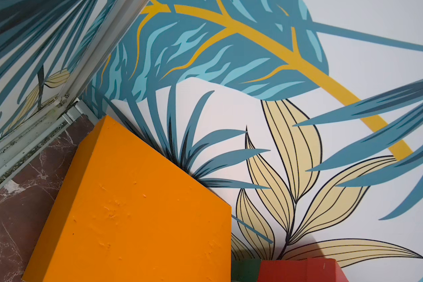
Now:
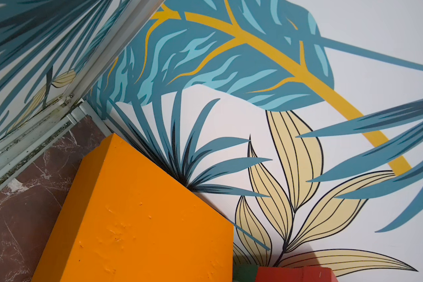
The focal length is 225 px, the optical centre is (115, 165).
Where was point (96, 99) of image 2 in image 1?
[92, 98]
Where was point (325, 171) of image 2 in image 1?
[324, 159]
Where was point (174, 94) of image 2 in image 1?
[168, 88]
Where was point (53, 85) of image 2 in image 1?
[46, 85]
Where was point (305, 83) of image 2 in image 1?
[299, 70]
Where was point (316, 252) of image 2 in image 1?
[320, 243]
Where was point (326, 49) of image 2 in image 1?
[319, 34]
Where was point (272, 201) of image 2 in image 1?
[272, 193]
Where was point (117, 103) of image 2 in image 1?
[112, 101]
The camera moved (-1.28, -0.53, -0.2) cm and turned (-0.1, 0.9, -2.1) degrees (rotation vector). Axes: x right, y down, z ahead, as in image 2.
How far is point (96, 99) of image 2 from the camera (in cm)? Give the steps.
Match in image 1: (92, 98)
Lens distortion: small, but non-square pixels can throw off triangulation
Depth by eye ≈ 51.0 cm
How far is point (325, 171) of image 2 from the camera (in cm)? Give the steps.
Match in image 1: (324, 159)
Lens distortion: small
Without the rotation = (324, 159) rotated by (0.1, -0.9, 2.1) degrees = (318, 166)
Disparity in x = 318 - 325 = -7 px, too small to triangulate
Depth by eye ≈ 35.3 cm
